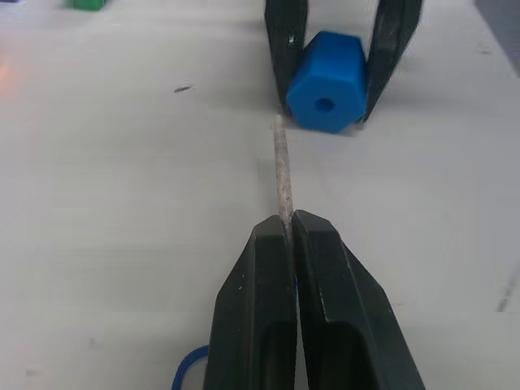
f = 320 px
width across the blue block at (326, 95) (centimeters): 3
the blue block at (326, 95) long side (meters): 0.04
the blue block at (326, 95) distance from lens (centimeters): 12
